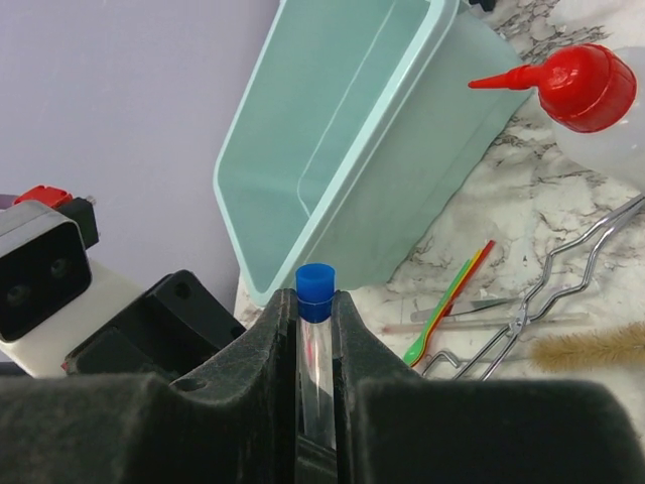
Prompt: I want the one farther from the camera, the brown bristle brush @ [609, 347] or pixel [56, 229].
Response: brown bristle brush @ [609, 347]

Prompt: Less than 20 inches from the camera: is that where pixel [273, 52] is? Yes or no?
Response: yes

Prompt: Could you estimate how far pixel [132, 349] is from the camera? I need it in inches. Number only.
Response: 6.9

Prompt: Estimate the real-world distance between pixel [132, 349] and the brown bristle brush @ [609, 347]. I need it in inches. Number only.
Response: 11.2

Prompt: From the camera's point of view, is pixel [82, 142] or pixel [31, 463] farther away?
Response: pixel [82, 142]

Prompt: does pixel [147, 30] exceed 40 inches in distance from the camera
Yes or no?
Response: no

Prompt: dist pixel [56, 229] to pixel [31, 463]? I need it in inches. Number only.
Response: 6.4

